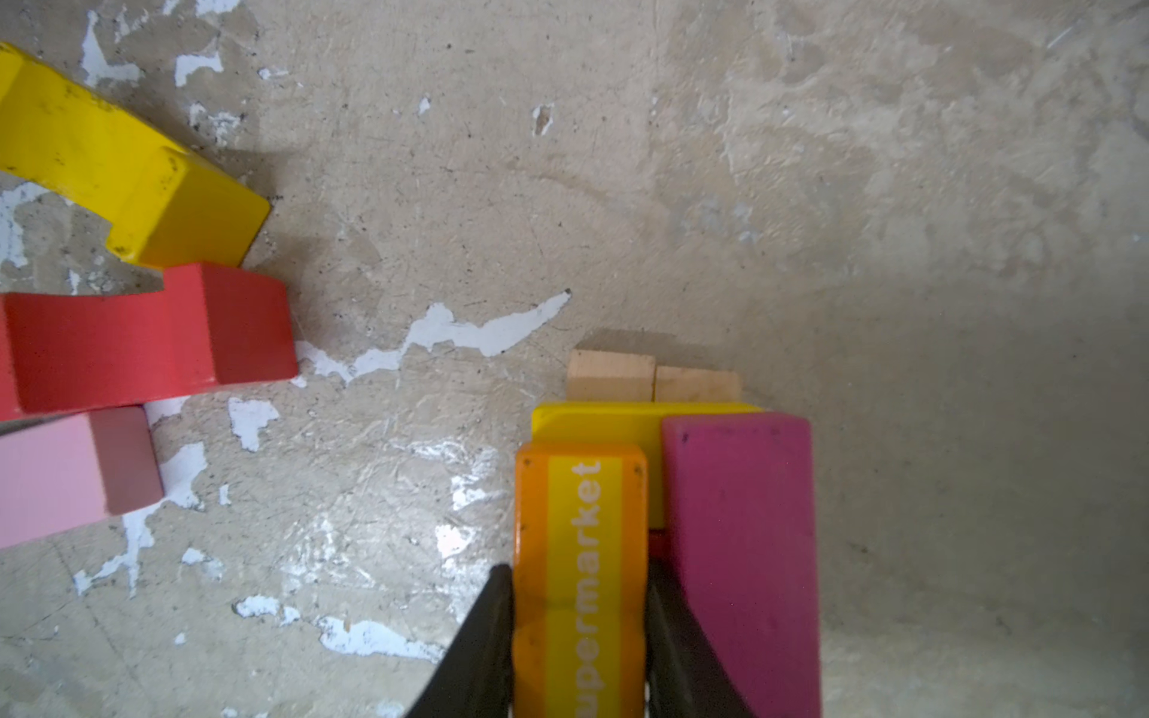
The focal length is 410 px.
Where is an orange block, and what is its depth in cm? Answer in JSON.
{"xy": [580, 484], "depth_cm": 8.2}
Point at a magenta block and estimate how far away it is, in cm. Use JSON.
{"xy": [736, 459], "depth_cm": 8.3}
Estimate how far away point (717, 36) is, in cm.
12.8
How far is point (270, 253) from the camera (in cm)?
12.9
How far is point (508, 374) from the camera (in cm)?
12.8
